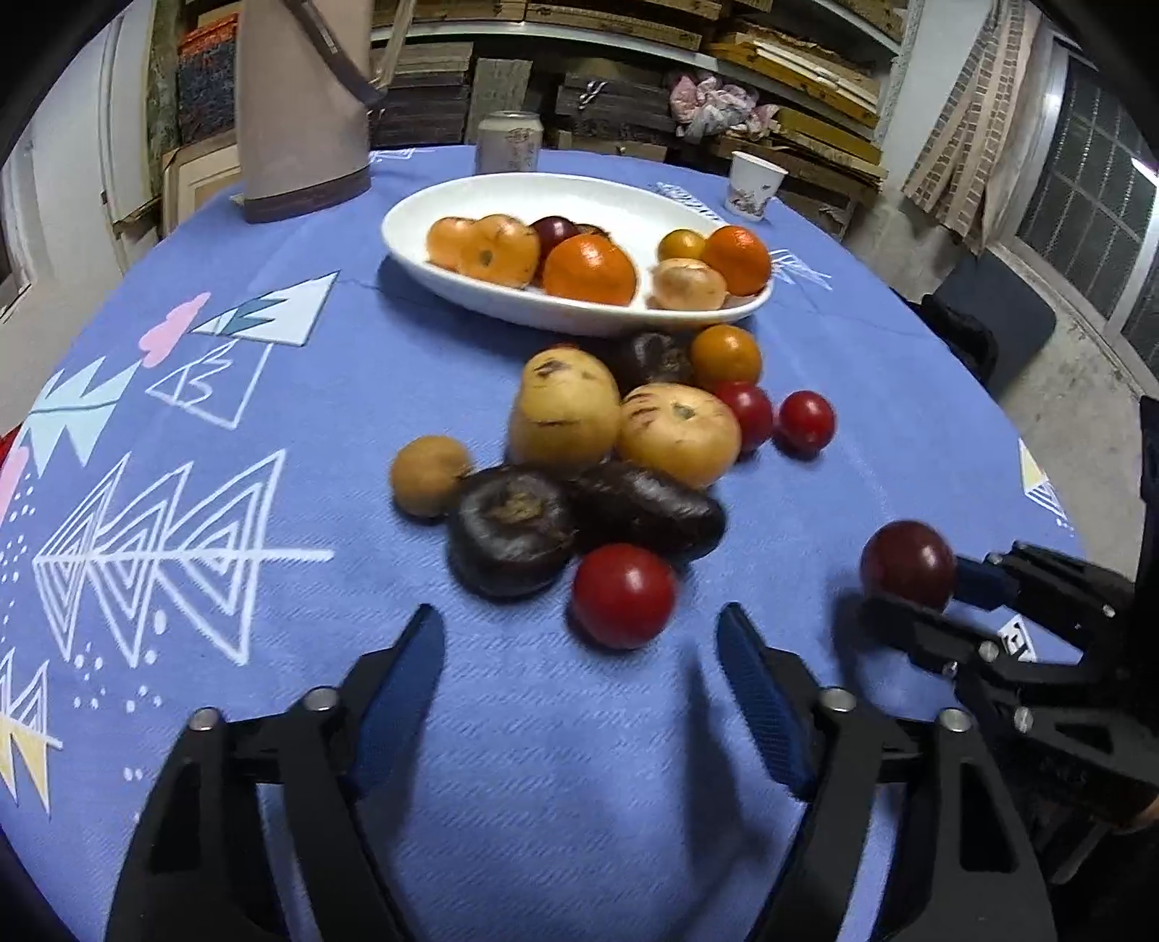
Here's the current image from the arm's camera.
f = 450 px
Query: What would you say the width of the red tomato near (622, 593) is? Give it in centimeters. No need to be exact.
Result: 3 cm.
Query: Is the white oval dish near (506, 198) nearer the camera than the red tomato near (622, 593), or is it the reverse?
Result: The red tomato.
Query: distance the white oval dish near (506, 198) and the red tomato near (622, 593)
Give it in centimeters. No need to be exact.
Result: 34 cm.
